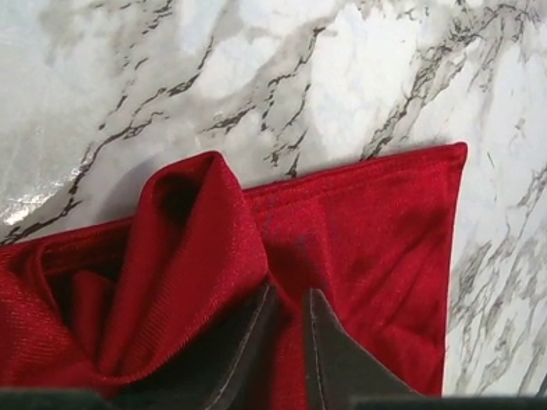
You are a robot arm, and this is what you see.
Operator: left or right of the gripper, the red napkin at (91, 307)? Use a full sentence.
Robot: The lateral correction needed for the red napkin is to the left.
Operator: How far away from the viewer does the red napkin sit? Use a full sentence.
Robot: The red napkin appears at a camera distance of 4.3 inches.
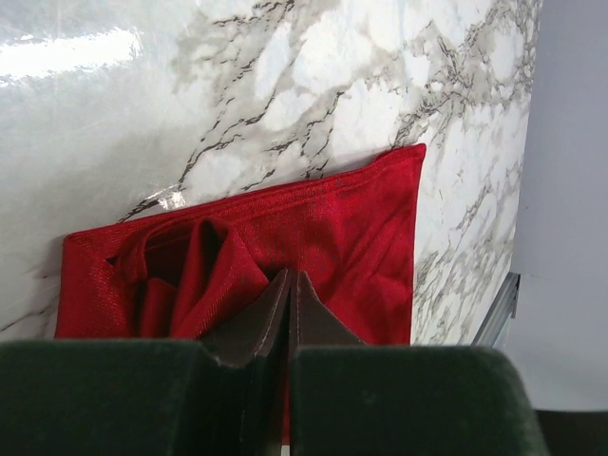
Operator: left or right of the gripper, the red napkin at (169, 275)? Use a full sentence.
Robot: The lateral correction needed for the red napkin is to the left.
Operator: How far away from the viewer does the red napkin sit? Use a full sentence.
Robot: The red napkin appears at a camera distance of 4.3 inches.
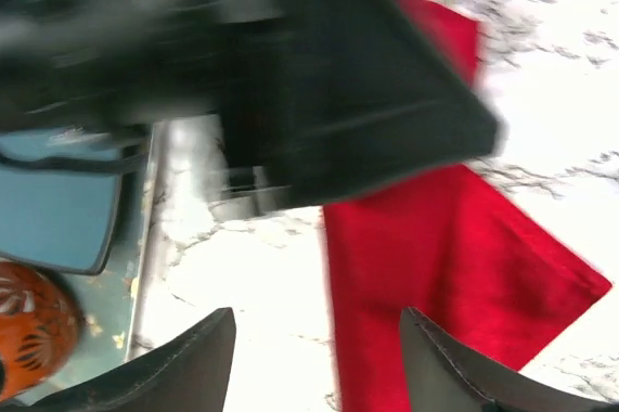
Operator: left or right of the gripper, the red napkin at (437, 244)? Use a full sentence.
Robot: The lateral correction needed for the red napkin is to the right.
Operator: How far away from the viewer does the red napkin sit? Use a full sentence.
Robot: The red napkin appears at a camera distance of 7.8 inches.
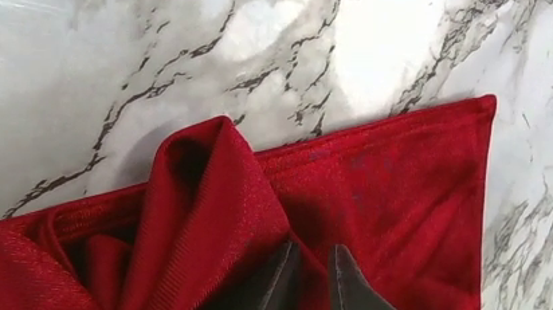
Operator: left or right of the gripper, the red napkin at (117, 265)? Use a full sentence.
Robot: The lateral correction needed for the red napkin is to the left.
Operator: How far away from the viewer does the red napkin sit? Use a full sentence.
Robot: The red napkin appears at a camera distance of 4.4 inches.
